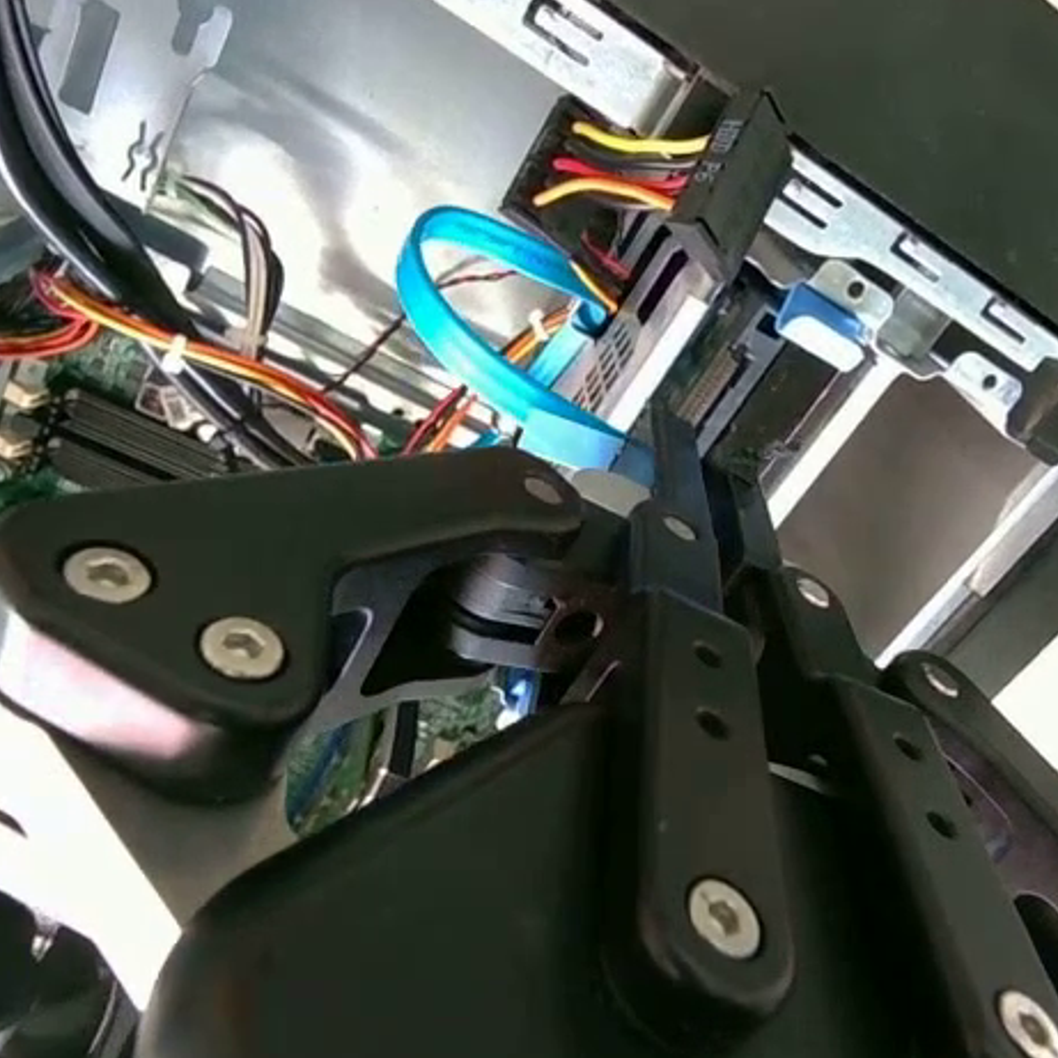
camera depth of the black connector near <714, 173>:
12.8 centimeters
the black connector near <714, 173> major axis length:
2.6 centimeters
